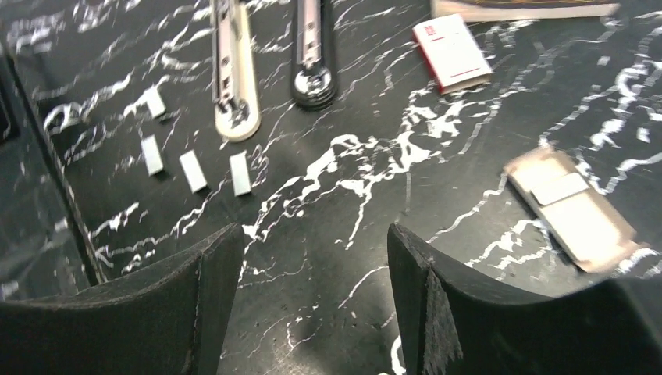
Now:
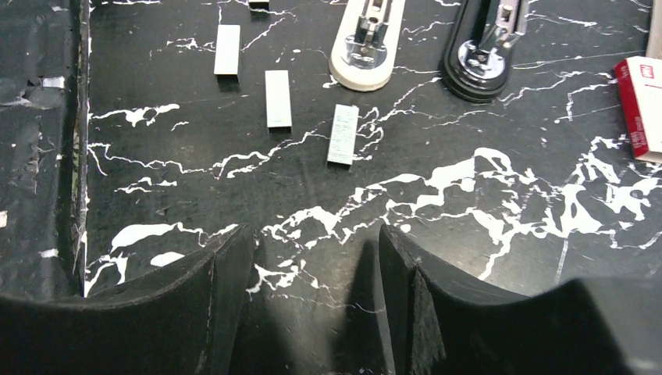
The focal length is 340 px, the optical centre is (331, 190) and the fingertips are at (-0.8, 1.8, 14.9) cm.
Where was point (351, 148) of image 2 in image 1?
[247, 180]
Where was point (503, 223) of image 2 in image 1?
[362, 181]
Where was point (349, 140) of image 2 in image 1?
[244, 176]
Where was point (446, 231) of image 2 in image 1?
[327, 203]
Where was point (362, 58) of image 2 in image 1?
[236, 118]
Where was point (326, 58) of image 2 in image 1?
[216, 128]
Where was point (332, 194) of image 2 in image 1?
[248, 213]
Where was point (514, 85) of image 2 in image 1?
[345, 83]
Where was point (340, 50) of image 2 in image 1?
[221, 120]
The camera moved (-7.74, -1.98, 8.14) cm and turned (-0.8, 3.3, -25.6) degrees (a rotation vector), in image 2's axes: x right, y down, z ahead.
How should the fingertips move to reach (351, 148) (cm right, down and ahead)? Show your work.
Same point in image 1: (247, 180)
Lens distortion: small
Without the rotation = (247, 180) rotated by (0.8, -3.3, 25.6) degrees = (240, 135)
Parallax in x = 240 - 351 = -111 px
Pixels from centre = 240 - 331 = -91 px
Depth = (focal length · move right - pixels from centre · move ahead) / parallax = (340 · (-7.74) - (-91) · 8.14) / (-111) = (-2631.6 - (-740.74)) / (-111) = -1890.86 / (-111) = 17.0 cm
Right of the camera = (x - centre x) · depth / focal length = (351 - 331) · 17.0 / 340 = 1.0 cm
Down from the camera = (y - centre y) · depth / focal length = (148 - 190) · 17.0 / 340 = -2.1 cm
Offset = (right, down, depth) - fingertips = (1.0, -2.1, 17.0) - (-0.8, 1.8, 14.9) = (1.8, -3.9, 2.1) cm
Would the fingertips close on that exact spot? no
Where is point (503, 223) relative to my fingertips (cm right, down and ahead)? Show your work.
Same point in image 1: (362, 181)
Lens distortion: small
Without the rotation = (362, 181) rotated by (0.8, -3.3, 25.6) degrees = (345, 186)
Parallax in x = 345 - 503 = -158 px
Pixels from centre = 345 - 331 = 14 px
Depth = (focal length · move right - pixels from centre · move ahead) / parallax = (340 · (-7.74) - 14 · 8.14) / (-158) = (-2631.6 - 113.96) / (-158) = -2745.56 / (-158) = 17.4 cm
Right of the camera = (x - centre x) · depth / focal length = (503 - 331) · 17.4 / 340 = 8.8 cm
Down from the camera = (y - centre y) · depth / focal length = (223 - 190) · 17.4 / 340 = 1.7 cm
Offset = (right, down, depth) - fingertips = (8.8, 1.7, 17.4) - (-0.8, 1.8, 14.9) = (9.6, -0.1, 2.5) cm
Would the fingertips close on that exact spot? no
